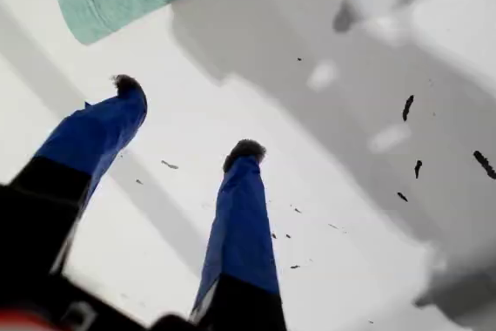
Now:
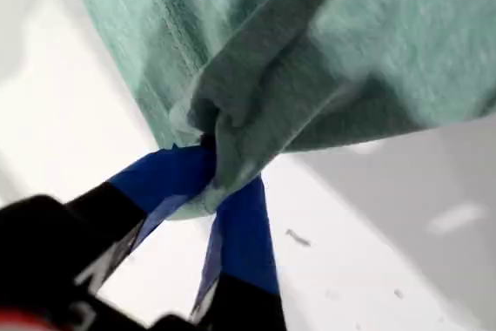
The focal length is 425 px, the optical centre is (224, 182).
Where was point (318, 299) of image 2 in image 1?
[198, 208]
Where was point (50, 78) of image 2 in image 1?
out of view
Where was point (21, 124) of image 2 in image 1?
out of view
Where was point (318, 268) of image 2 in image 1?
[186, 181]
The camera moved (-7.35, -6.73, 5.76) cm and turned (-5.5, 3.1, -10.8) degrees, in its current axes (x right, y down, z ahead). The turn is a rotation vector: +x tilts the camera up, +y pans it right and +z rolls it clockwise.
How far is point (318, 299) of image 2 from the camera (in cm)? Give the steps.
Match in image 1: (198, 208)
Lens distortion: small
Without the rotation = (198, 208) rotated by (5.5, -3.1, 10.8) degrees = (174, 160)
Disparity in x = 174 - 318 = -144 px
Pixels from centre = 174 - 224 = -50 px
Depth = (focal length * move right - pixels from centre * move ahead) / disparity = (425 * (-7.35) - (-50) * 5.76) / (-144) = (-3123.75 - (-288)) / (-144) = -2835.75 / (-144) = 19.7 cm
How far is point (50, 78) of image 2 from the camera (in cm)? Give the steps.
Match in image 1: out of view, so can't triangulate
Depth by eye: about 18.9 cm
